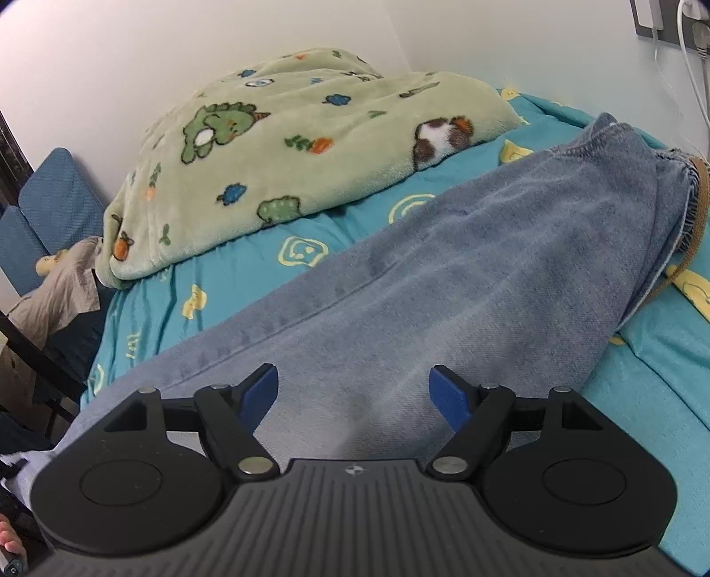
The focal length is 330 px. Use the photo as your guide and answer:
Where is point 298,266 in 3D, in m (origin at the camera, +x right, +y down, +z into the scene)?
(-0.070, -0.027, 0.393)

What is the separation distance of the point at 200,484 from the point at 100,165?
132.6 cm

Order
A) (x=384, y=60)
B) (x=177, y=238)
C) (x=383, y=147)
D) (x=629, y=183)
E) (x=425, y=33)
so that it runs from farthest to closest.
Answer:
(x=384, y=60), (x=425, y=33), (x=177, y=238), (x=383, y=147), (x=629, y=183)

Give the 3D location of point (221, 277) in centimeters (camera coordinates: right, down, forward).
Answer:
(-19.5, -1.7, 45.0)

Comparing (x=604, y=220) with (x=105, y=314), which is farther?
(x=105, y=314)

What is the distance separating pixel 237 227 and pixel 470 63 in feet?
2.354

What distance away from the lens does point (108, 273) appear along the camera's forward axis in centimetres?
55.2

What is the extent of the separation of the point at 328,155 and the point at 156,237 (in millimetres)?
353

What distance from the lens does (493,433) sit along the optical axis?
6.7 centimetres

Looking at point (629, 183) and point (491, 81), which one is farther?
point (491, 81)

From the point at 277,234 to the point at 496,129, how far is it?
0.358 metres

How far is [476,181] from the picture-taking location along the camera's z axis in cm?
28.9

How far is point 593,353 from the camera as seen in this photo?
141mm

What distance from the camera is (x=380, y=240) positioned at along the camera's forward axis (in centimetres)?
29.5

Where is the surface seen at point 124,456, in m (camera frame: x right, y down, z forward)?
(-0.048, 0.035, 0.049)

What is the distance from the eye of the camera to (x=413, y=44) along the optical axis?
0.869m

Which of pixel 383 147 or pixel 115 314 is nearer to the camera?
pixel 383 147

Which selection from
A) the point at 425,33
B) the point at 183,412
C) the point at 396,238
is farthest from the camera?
the point at 425,33

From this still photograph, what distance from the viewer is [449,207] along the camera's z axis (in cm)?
28.8

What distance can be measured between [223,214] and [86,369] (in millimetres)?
810

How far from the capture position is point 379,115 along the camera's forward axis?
1.585 feet

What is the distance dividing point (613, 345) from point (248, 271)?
417mm

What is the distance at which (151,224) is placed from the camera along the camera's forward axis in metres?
0.544
